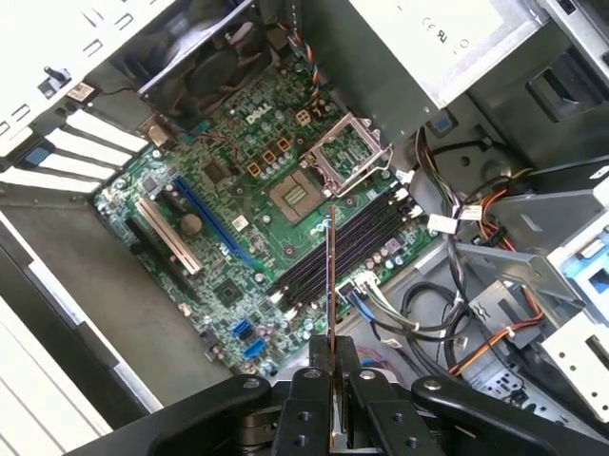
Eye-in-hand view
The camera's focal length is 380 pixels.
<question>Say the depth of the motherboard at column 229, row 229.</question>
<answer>0.362 m.</answer>
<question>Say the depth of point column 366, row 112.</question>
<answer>0.326 m.</answer>
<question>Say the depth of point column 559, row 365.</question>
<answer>0.219 m.</answer>
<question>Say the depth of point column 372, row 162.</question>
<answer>0.352 m.</answer>
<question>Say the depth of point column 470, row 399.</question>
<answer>0.102 m.</answer>
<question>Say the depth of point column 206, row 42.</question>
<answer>0.221 m.</answer>
